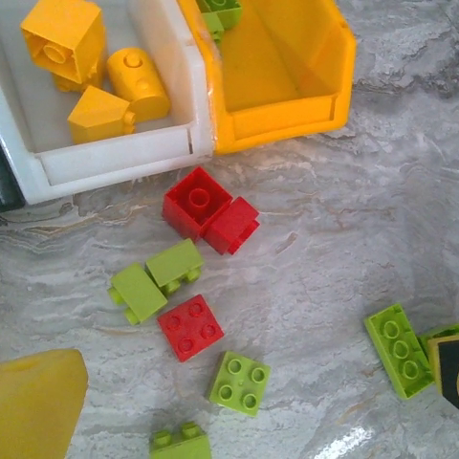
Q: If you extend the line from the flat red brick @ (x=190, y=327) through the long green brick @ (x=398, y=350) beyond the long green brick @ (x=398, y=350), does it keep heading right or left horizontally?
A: right
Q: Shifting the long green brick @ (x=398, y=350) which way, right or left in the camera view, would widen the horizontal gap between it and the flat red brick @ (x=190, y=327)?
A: right
